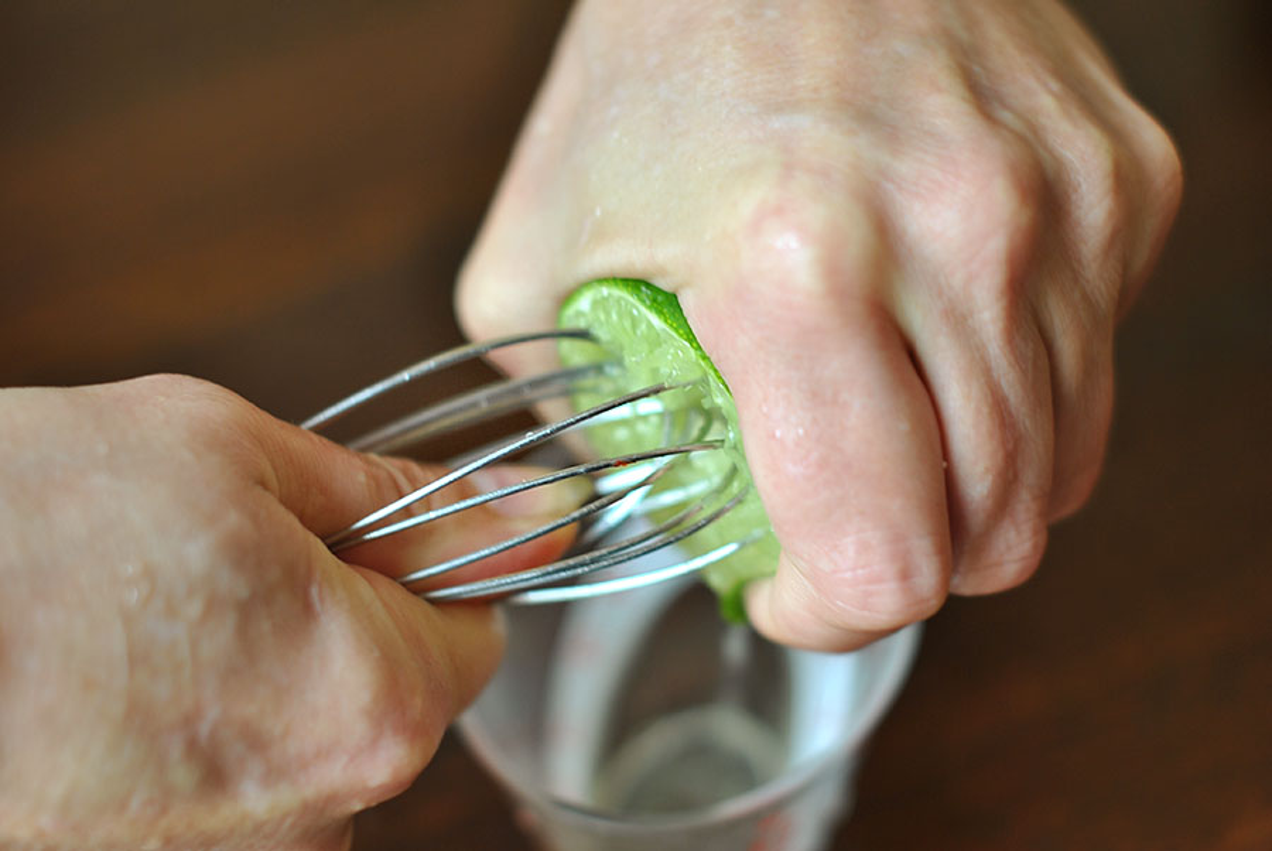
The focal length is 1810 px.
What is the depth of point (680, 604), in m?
0.324
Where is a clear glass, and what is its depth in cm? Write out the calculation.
Position in the image: (676, 727)
Edge pixels: (460, 723), (867, 731)
Apparent size = √((867 - 460)² + (731 - 723)²) = 407 px
Real size ≈ 7.2 cm
Distance = focal length × real size / apparent size = 1810 × 7.2 / 407 = 32.0 cm
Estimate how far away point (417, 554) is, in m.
0.229
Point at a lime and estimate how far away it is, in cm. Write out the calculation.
Position in the image: (681, 412)
Edge pixels: (599, 282), (744, 618)
Apparent size = √((744 - 599)² + (618 - 282)²) = 366 px
Real size ≈ 4.9 cm
Distance = focal length × real size / apparent size = 1810 × 4.9 / 366 = 24.2 cm
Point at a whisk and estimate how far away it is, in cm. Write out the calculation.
Position in the image: (615, 481)
Edge pixels: (305, 426), (738, 502)
Apparent size = √((738 - 305)² + (502 - 426)²) = 440 px
Real size ≈ 6.0 cm
Distance = focal length × real size / apparent size = 1810 × 6.0 / 440 = 24.7 cm
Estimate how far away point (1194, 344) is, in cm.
34.1
